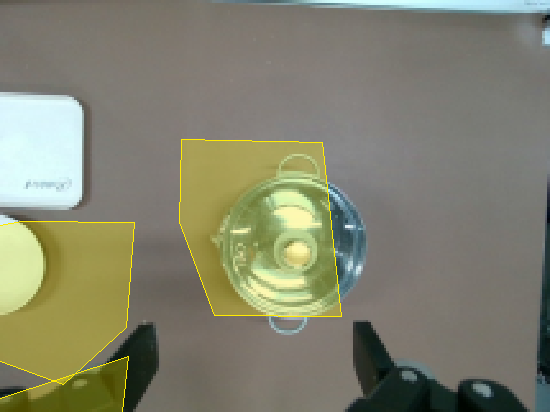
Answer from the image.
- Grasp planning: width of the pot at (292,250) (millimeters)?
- 243 millimeters.
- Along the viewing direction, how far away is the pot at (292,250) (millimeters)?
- 503 millimeters.
